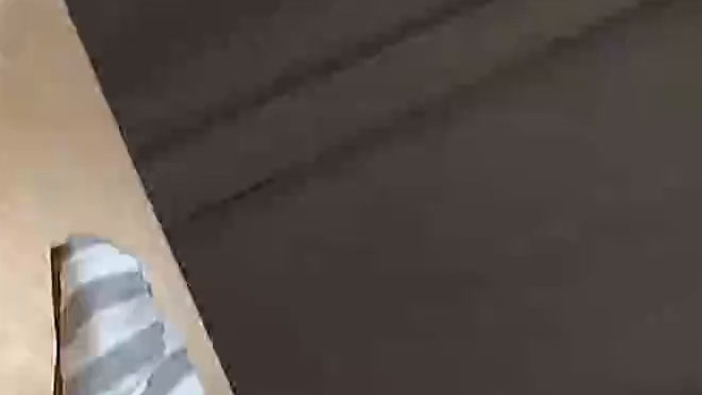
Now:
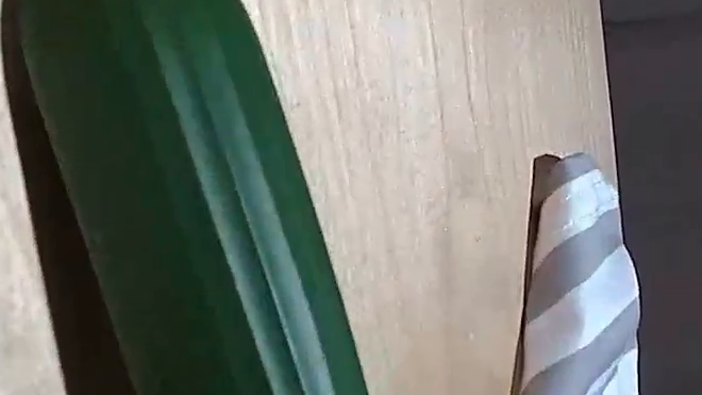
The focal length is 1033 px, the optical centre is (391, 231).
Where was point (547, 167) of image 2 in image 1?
[61, 246]
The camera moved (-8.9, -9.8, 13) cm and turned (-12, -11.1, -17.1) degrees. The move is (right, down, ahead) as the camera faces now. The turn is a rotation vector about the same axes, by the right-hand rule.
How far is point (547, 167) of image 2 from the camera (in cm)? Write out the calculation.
Same point in image 1: (61, 246)
Lens distortion: small
With the camera's turn undone = (61, 246) rotated by (12, 11.1, 17.1) degrees = (305, -35)
Disparity in x = 305 - 547 = -242 px
Pixels from centre = 305 - 391 = -86 px
Depth = (focal length × move right - pixels from centre × move ahead) / disparity = (1033 × (-8.9) - (-86) × 13) / (-242) = (-9193.7 - (-1118)) / (-242) = -8075.7 / (-242) = 33.4 cm
